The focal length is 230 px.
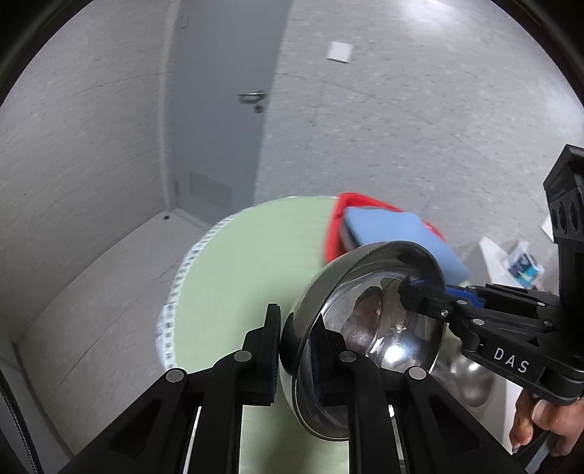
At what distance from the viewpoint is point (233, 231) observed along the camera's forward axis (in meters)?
0.425

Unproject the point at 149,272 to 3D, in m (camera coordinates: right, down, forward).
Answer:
(-0.893, 0.139, 1.247)

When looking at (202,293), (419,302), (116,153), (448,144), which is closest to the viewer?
(419,302)

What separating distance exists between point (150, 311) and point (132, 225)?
0.752m

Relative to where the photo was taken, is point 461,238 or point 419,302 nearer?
point 419,302

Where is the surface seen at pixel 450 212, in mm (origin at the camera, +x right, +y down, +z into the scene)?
(724, -174, 842)

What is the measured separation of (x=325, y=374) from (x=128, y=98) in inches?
60.81

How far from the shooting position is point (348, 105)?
815 millimetres

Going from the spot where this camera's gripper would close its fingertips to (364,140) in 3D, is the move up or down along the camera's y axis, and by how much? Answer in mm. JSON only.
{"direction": "up", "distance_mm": 516}

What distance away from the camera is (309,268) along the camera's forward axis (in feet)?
1.328

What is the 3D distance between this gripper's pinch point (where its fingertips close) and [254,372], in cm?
6.0

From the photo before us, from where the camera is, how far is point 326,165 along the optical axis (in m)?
1.031

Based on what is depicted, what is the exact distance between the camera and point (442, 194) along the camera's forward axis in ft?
2.696

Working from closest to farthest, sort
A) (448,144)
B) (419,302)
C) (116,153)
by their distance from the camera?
(419,302) → (448,144) → (116,153)

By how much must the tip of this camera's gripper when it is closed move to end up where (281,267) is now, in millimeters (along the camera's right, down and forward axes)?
(-16, -6, 262)

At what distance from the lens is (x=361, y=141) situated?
883 mm

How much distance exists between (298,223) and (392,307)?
34.6cm

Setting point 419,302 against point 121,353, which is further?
point 121,353

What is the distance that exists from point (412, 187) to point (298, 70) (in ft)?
2.450

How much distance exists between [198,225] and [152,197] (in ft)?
1.433

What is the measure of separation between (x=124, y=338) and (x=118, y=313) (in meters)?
0.174

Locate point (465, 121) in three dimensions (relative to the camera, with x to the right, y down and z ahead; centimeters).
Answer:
(70.1, -51.7, 59.7)

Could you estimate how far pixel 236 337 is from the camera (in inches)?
11.51

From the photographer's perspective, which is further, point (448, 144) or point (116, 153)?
point (116, 153)

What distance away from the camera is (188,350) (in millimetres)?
261

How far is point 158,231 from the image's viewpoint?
59.15 inches

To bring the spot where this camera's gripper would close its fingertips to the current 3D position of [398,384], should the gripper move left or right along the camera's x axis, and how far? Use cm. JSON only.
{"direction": "right", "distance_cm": 3.8}
